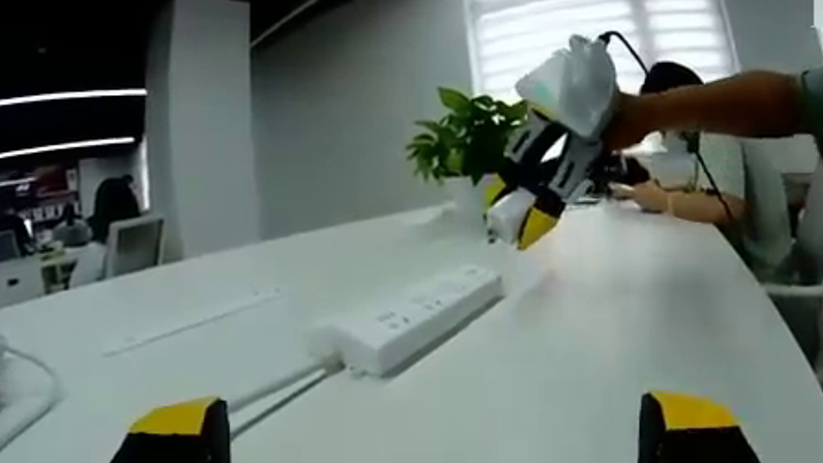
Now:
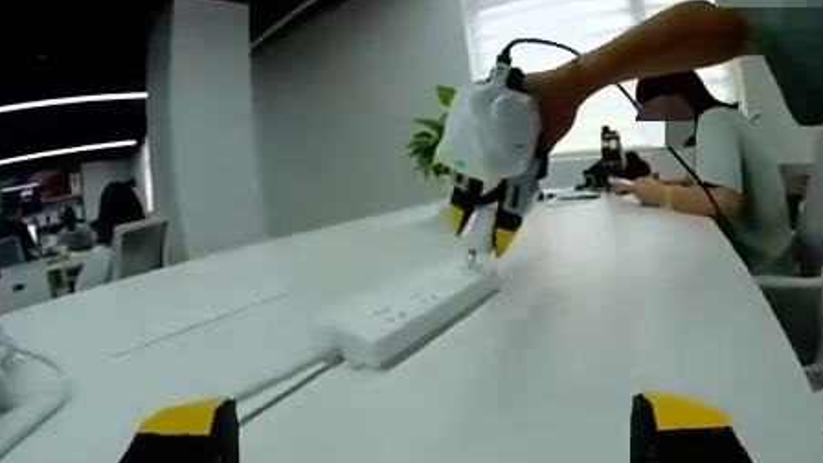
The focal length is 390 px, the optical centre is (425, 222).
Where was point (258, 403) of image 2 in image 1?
[255, 411]
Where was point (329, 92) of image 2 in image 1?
[329, 93]
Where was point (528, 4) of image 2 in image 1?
[530, 8]
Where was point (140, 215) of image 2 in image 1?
[136, 213]
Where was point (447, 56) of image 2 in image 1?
[448, 58]
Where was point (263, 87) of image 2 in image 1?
[262, 86]
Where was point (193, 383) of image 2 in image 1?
[187, 385]
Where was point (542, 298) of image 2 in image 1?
[547, 304]
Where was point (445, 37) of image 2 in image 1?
[446, 40]
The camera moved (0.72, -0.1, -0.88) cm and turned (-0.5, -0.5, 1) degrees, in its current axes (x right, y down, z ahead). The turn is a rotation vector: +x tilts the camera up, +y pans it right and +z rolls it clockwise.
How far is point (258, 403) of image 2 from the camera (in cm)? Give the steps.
In image 1: (255, 411)
Lens distortion: too large to triangulate
Depth by eye: about 23.2 cm
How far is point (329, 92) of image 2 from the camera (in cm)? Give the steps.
In image 1: (329, 93)
Lens distortion: too large to triangulate
Depth by eye: about 315.4 cm
